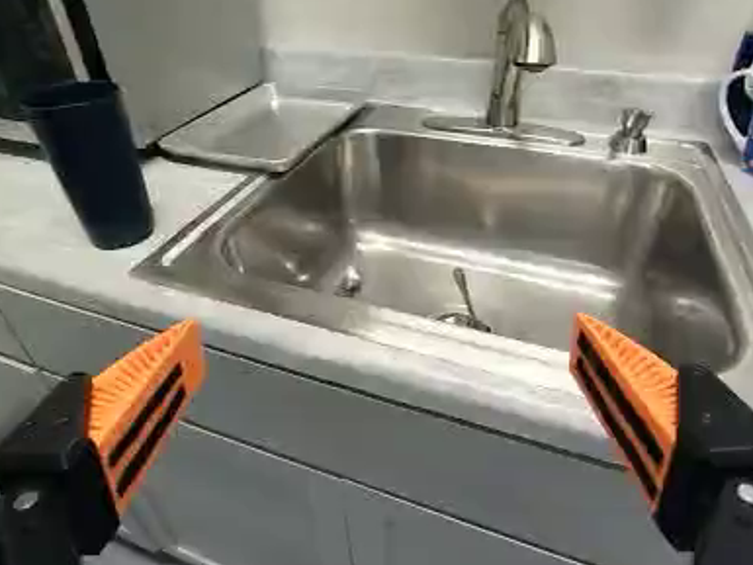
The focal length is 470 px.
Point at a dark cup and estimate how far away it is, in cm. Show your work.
Position in the image: (90, 163)
Opposite edges: (66, 83), (121, 248)
Apparent size = √((121 - 66)² + (248 - 83)²) = 174 px
Actual size ≈ 18.5 cm
Distance = focal length × actual size / apparent size = 470 × 18.5 / 174 = 50.0 cm
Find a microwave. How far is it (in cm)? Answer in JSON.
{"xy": [61, 18], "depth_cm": 54.1}
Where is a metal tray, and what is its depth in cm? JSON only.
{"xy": [261, 126], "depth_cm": 81.9}
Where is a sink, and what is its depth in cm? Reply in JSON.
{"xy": [523, 221], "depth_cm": 77.5}
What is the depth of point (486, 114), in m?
0.847
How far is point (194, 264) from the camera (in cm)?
50.2
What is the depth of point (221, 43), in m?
0.803
